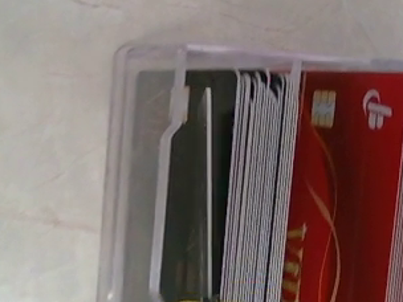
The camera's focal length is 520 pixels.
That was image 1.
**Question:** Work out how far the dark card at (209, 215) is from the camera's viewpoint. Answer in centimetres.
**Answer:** The depth is 14.3cm.

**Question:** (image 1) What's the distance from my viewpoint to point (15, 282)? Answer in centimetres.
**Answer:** Estimated at 19.2cm.

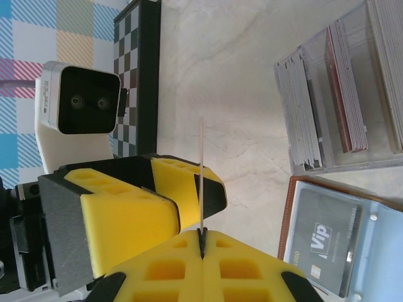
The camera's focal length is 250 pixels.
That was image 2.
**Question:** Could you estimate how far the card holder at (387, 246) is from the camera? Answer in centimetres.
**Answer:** Around 18.6cm.

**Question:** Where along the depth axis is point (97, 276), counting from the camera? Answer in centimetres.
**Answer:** Depth: 10.0cm.

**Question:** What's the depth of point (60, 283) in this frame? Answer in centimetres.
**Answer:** 11.8cm, roughly.

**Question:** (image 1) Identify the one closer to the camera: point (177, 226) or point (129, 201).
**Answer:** Point (177, 226) is closer to the camera.

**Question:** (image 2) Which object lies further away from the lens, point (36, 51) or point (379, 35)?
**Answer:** I think point (36, 51).

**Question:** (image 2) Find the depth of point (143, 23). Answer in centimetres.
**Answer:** Somewhere near 48.1cm.

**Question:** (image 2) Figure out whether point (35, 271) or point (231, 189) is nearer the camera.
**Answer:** I'd say point (35, 271).

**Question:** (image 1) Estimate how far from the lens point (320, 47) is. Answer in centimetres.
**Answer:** I'd say 20.2cm.

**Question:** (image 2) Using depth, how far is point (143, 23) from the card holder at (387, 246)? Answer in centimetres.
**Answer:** It comes to 50.5cm.

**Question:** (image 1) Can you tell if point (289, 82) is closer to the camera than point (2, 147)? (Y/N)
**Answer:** Y

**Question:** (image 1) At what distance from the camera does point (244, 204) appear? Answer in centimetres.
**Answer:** It's roughly 14.5cm from the lens.

